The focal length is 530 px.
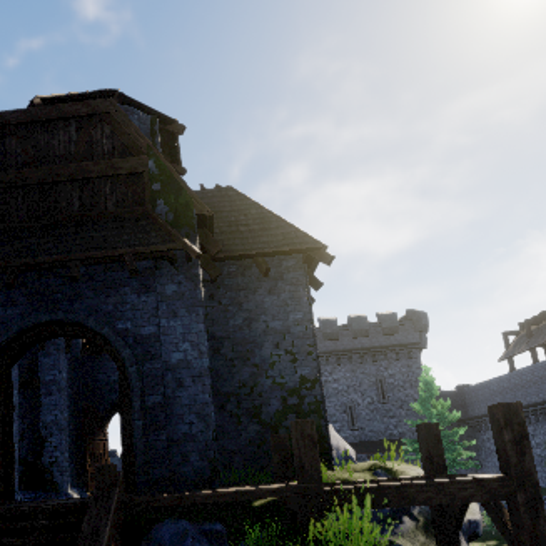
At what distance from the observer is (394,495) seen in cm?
774

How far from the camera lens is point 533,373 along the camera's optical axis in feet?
130

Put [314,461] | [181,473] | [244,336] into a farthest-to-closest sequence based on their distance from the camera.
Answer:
[244,336] → [181,473] → [314,461]

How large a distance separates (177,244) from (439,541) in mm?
7759

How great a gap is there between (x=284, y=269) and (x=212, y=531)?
8.28 metres

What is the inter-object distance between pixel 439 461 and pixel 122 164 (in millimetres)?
9218

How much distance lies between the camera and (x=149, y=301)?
11156 millimetres

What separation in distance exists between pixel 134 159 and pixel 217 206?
14.8 feet

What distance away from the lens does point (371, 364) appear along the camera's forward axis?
156 feet

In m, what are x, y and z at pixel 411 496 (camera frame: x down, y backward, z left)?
(3.22, -7.75, -1.96)

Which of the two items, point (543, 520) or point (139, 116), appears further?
point (139, 116)

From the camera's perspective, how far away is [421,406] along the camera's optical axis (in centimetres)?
3803

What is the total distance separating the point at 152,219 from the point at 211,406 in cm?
424

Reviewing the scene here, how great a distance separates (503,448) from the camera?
8251 mm

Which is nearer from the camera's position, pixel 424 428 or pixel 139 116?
pixel 424 428

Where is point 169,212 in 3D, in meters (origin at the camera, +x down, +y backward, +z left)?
(-1.31, -11.89, 2.32)

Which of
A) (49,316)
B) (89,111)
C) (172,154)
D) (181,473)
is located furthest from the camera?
(172,154)

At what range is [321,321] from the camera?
4747 cm

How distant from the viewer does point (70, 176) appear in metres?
12.0

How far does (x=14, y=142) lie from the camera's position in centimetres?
1227

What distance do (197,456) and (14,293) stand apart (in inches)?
209

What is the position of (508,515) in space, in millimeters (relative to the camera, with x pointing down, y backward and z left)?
(3736, -8510, -3553)

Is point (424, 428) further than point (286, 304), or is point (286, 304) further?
point (286, 304)
